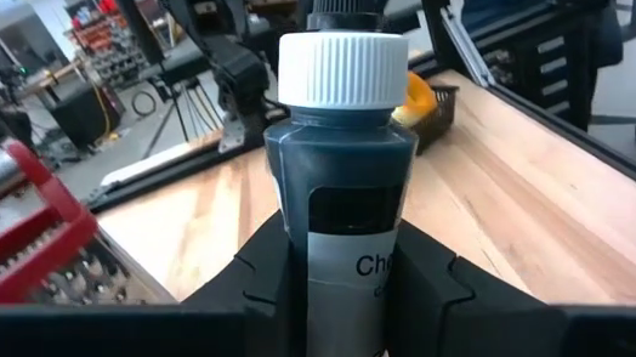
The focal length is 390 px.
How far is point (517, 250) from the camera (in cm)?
33.9
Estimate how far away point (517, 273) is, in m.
0.32
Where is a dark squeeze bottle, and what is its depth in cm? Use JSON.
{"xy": [340, 151], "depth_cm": 6.7}
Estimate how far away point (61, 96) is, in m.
4.49
